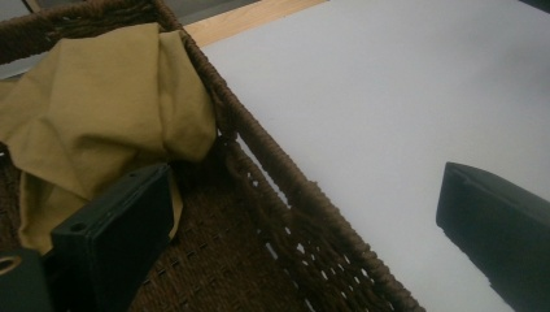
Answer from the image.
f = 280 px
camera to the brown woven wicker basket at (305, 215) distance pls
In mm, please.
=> It's about 157 millimetres away.
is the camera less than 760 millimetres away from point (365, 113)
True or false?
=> True.
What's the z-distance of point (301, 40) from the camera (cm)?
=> The camera is 41.5 centimetres from point (301, 40).
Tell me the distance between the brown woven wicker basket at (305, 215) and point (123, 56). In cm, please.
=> Just about 17.0 centimetres.
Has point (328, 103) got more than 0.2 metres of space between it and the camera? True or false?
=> True.
